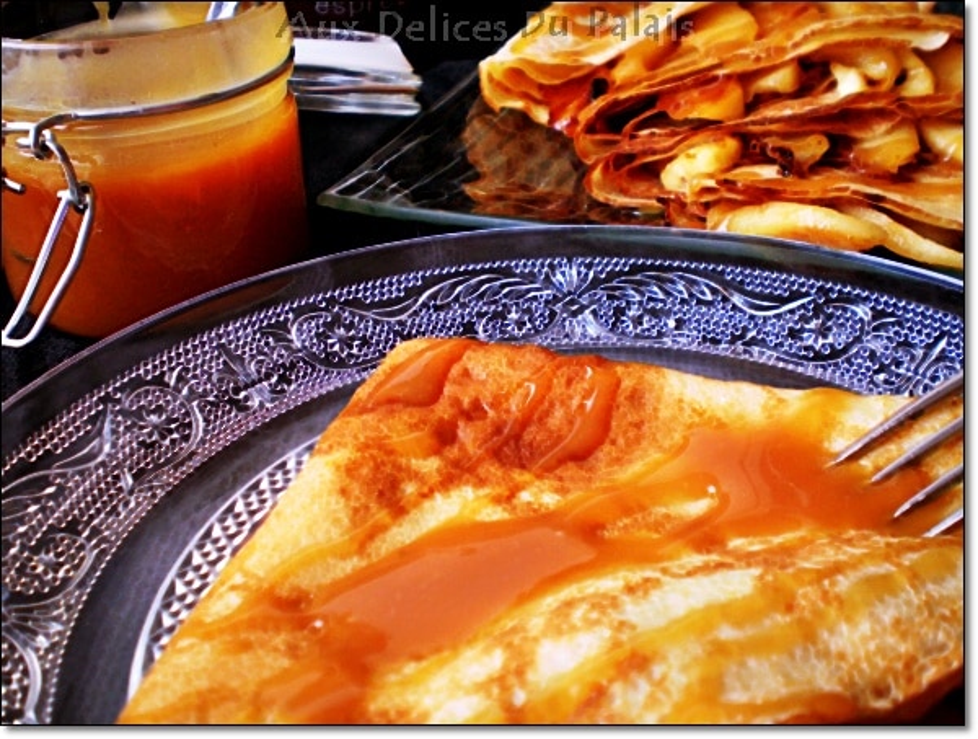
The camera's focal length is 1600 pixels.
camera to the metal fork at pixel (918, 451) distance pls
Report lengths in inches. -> The camera is 11.0 in from the metal fork at pixel (918, 451).
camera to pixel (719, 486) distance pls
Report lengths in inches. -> The camera is 11.0 in from pixel (719, 486).
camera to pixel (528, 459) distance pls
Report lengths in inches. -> The camera is 11.5 in from pixel (528, 459).
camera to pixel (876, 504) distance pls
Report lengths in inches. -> The camera is 10.8 in from pixel (876, 504).
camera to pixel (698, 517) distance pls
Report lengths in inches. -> The camera is 10.8 in from pixel (698, 517).
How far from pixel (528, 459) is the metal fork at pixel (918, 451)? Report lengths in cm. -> ~6.9 cm
